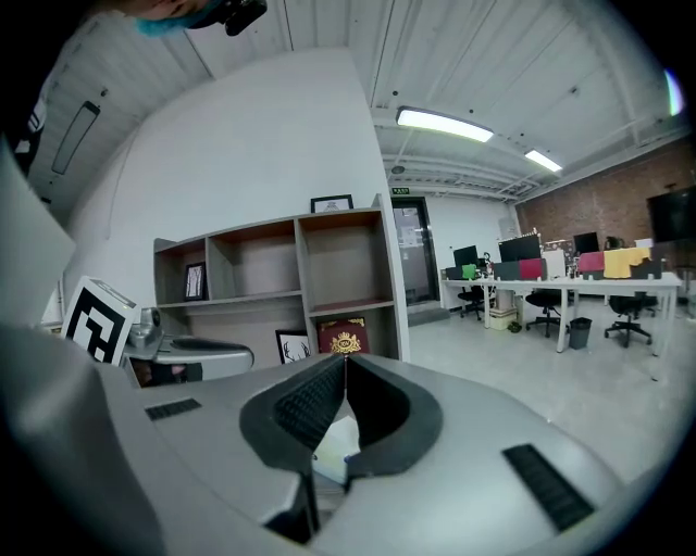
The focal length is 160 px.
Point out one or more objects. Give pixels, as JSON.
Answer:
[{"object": "pack", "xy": [332, 453]}]

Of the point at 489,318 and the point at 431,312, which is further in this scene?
the point at 431,312

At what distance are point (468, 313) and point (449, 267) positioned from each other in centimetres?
108.0

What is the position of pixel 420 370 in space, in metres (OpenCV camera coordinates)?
(0.039, 0.052, 0.078)

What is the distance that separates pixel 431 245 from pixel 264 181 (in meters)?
3.494

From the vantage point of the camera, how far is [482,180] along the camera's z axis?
2759 mm

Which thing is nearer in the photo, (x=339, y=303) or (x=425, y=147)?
(x=339, y=303)

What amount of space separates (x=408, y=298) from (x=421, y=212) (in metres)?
1.945

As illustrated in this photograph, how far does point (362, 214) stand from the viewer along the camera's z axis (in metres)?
0.474

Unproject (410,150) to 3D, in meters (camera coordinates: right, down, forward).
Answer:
(0.944, -1.936, 2.078)

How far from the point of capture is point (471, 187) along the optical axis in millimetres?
3042

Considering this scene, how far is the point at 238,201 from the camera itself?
1.818 ft

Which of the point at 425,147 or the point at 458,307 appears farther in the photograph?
the point at 458,307

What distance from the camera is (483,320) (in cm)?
240.5

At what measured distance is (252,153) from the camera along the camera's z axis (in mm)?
559

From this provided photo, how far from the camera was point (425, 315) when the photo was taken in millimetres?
3088

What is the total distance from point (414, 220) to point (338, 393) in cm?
383.0

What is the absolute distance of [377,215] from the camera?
488 mm
